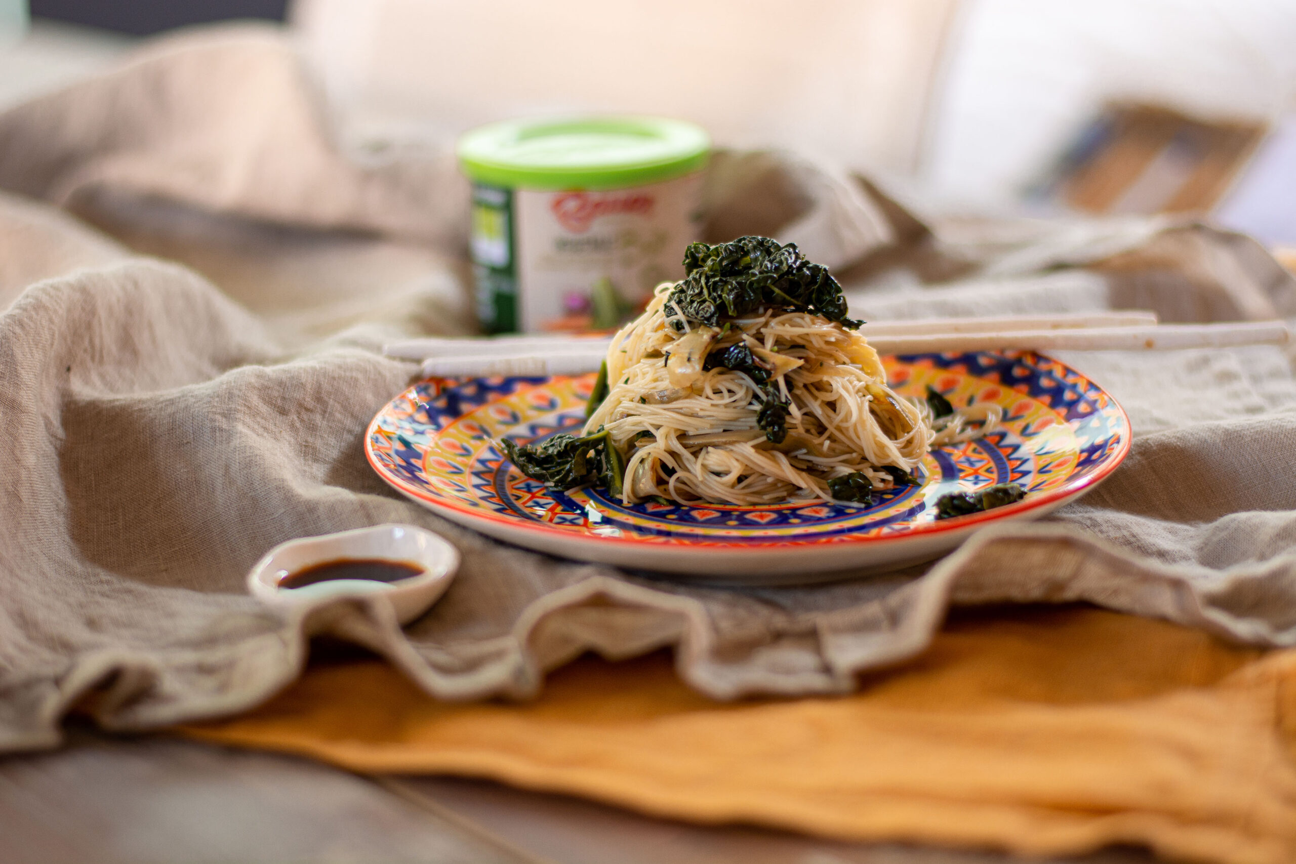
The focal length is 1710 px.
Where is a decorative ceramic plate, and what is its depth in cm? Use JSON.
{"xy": [753, 538], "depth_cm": 40.4}
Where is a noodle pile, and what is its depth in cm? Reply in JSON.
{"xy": [749, 393], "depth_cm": 44.7}
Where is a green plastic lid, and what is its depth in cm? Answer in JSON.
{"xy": [583, 153], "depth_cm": 58.5}
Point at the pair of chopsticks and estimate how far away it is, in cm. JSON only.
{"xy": [882, 337], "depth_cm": 48.8}
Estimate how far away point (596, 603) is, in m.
0.384
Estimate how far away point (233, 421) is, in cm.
45.1
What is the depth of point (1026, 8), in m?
0.792
